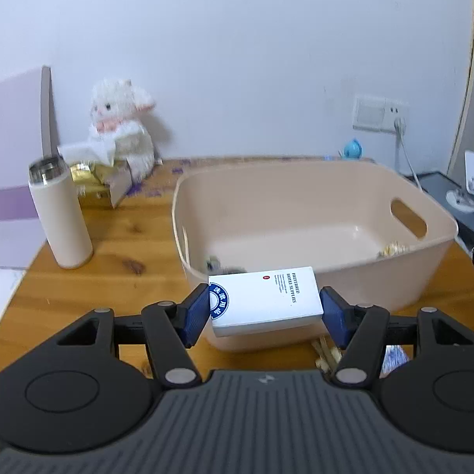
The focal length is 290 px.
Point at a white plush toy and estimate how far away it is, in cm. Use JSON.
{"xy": [120, 123], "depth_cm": 52.6}
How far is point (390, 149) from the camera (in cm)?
78.1
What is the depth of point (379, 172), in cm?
40.8
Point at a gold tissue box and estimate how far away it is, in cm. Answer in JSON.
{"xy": [98, 183], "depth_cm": 47.2}
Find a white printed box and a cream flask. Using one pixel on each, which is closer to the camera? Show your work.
White printed box: at (266, 299), depth ~ 14.6 cm
Cream flask: at (60, 213), depth ~ 30.8 cm
Comparison: 14.6 < 30.8
Closer to the camera: white printed box
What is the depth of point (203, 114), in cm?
65.5
